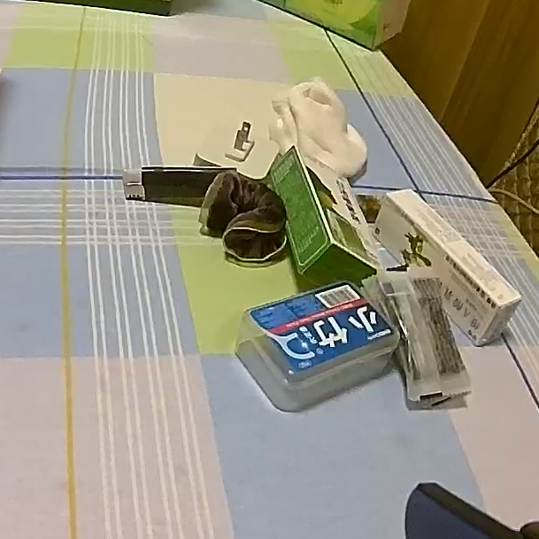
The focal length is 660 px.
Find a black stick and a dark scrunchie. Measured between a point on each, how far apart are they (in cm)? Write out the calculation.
Black stick: pixel (170, 179), depth: about 47.0 cm
Dark scrunchie: pixel (244, 212), depth: about 44.7 cm
Offset in the image plane: about 5.9 cm
Depth offset = 47.0 - 44.7 = 2.3 cm
Total distance = sqrt(offset in the image plane^2 + depth offset^2) = sqrt(5.9^2 + 2.3^2) = 6.3 cm
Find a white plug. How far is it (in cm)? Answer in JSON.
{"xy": [230, 142], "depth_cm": 49.3}
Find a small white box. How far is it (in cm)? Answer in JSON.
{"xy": [452, 267], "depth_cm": 42.9}
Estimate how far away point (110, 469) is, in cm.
32.2
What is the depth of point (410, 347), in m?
0.379
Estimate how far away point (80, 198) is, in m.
0.466
